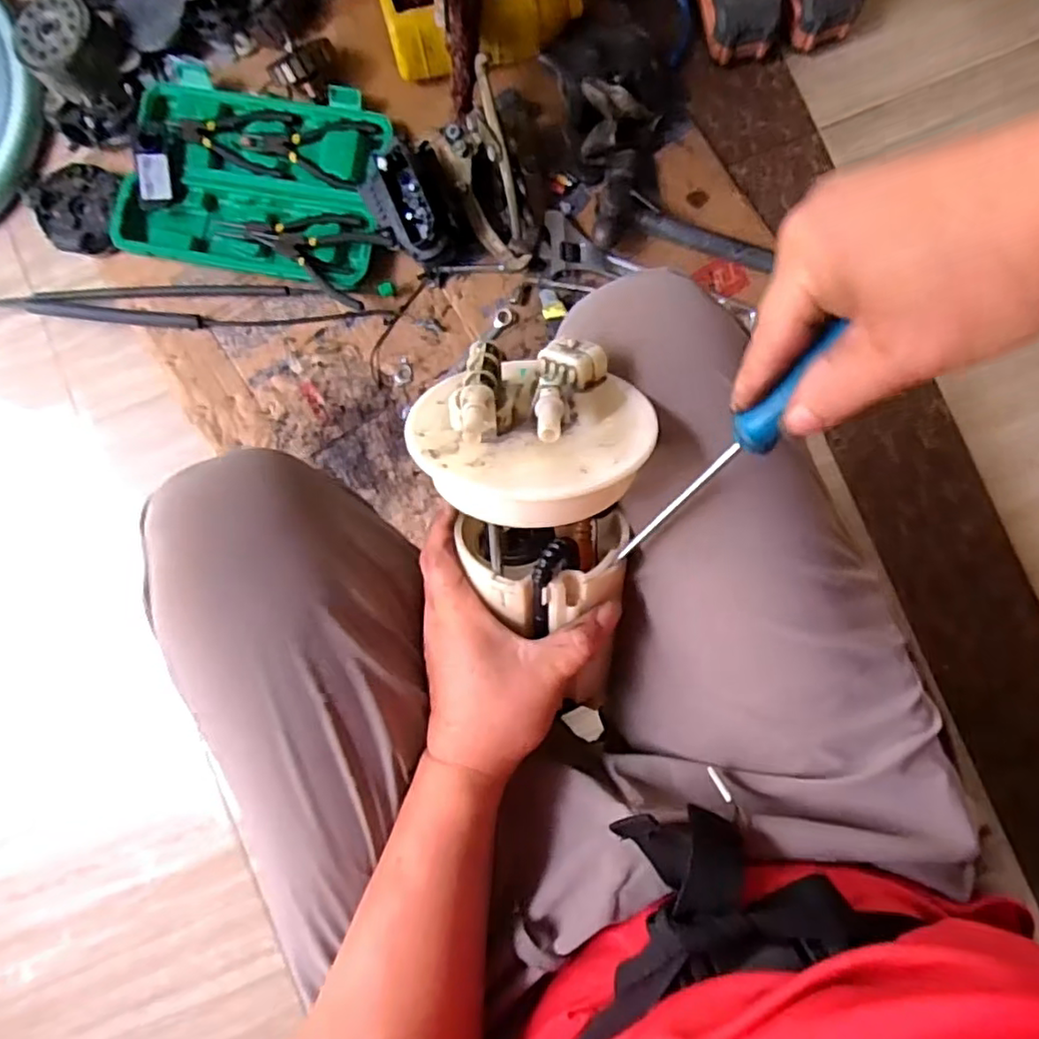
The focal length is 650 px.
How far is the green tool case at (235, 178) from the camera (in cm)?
75.8
